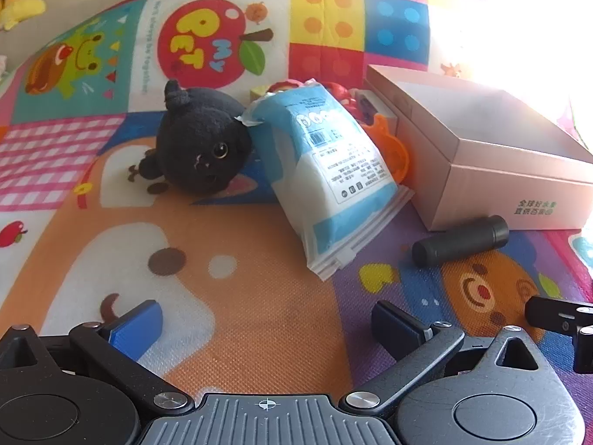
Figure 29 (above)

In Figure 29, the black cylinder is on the right.
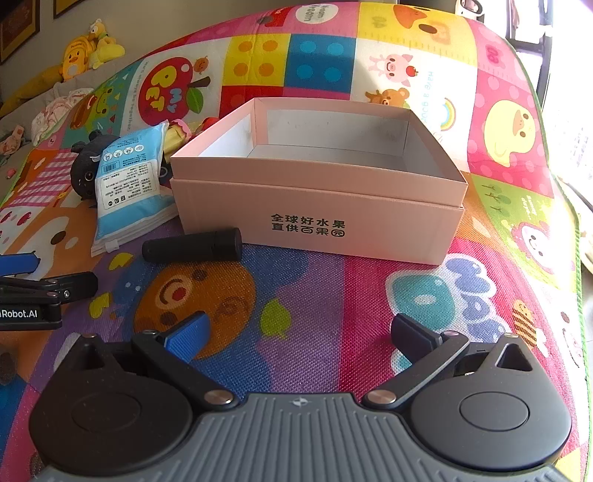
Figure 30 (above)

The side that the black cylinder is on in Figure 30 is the left.
